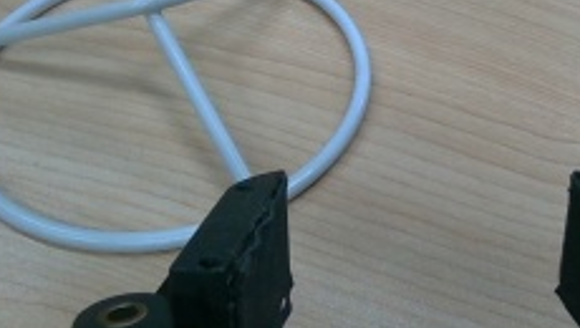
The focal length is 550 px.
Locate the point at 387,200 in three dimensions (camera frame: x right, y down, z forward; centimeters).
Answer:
(2.9, 1.1, 15.9)

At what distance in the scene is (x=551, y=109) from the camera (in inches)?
6.94

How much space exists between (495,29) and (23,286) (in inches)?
6.95

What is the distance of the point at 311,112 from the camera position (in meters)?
0.183

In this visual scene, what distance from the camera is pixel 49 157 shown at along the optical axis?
0.178 metres

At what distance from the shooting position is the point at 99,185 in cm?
17.0

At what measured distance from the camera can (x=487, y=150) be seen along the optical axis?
0.550 ft

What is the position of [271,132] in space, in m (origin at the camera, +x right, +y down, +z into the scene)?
(-0.005, -0.010, 0.178)

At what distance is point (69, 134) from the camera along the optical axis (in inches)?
7.20

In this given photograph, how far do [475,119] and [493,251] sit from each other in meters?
0.049

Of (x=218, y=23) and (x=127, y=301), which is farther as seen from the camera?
(x=218, y=23)

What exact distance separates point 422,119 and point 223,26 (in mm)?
84

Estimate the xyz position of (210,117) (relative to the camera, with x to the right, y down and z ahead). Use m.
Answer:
(-0.022, -0.013, 0.164)

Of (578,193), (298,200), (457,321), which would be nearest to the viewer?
(578,193)

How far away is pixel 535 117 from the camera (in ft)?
0.573

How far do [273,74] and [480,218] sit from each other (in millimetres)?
87

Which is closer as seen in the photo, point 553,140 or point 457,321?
point 457,321

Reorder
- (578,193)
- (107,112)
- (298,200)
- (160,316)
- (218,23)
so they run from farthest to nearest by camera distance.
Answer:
(218,23)
(107,112)
(298,200)
(578,193)
(160,316)

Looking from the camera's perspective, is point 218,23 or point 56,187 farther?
point 218,23

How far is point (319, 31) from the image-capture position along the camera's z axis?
0.207 metres

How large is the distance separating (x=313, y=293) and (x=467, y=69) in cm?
10.1

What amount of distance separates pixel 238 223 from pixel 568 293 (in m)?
0.060

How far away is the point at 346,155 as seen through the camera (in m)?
0.170
